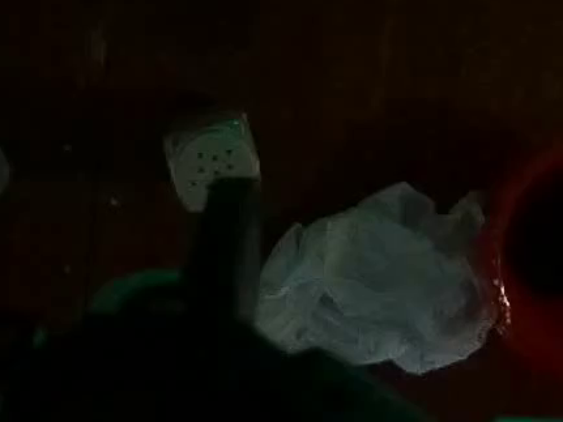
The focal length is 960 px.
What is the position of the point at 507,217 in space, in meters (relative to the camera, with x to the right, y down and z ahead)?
(0.130, 0.003, 0.547)

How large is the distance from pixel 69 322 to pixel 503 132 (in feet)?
0.924

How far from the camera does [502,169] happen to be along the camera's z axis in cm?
58.4

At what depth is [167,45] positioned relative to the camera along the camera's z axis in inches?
21.46

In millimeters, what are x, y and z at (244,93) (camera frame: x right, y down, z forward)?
(-21, -69, 556)

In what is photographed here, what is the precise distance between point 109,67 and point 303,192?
135 millimetres

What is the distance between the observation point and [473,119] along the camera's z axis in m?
0.576

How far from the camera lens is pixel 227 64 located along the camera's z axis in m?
0.552

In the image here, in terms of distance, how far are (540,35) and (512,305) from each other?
6.42 inches

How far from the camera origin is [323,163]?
571mm

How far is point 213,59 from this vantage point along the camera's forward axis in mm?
550

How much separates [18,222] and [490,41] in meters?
0.296

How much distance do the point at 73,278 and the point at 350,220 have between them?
16.5cm

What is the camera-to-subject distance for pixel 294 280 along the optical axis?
1.901ft

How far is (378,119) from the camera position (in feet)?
1.867

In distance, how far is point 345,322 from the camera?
591 mm

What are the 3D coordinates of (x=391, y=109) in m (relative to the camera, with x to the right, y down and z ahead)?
(0.066, -0.061, 0.569)
